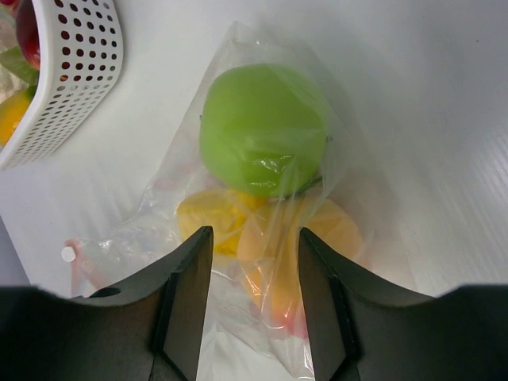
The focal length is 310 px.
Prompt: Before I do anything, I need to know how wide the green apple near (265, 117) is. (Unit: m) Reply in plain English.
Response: To fit around the green apple near (265, 117), the fingers should spread 0.068 meters.

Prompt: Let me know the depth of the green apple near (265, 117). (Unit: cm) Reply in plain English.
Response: The distance from the camera to the green apple near (265, 117) is 15.7 centimeters.

